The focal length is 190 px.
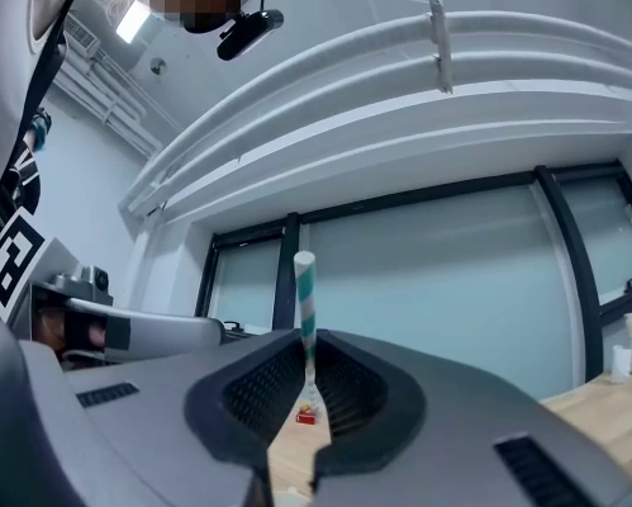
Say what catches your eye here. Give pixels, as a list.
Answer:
- straw (305, 299)

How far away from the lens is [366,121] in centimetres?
84.1

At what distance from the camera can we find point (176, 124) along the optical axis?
183.1cm

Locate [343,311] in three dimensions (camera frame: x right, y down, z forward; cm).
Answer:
(15.4, 32.1, 103.8)

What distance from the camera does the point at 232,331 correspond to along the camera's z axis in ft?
4.068

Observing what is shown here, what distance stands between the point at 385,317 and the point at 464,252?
0.528 metres

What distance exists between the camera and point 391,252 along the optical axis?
1023mm

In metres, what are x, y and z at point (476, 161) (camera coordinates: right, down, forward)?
(0.832, -0.458, 0.744)

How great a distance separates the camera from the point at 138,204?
154.8 cm

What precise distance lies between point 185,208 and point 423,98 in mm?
2056

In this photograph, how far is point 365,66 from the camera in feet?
3.609

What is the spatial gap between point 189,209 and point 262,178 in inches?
37.50

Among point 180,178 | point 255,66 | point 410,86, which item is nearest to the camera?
point 410,86

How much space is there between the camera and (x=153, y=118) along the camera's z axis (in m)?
1.626

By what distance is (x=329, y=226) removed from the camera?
1.260m

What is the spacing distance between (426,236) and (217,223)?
1552 millimetres

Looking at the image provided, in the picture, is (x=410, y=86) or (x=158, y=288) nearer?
(x=410, y=86)

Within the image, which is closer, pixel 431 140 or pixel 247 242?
pixel 431 140
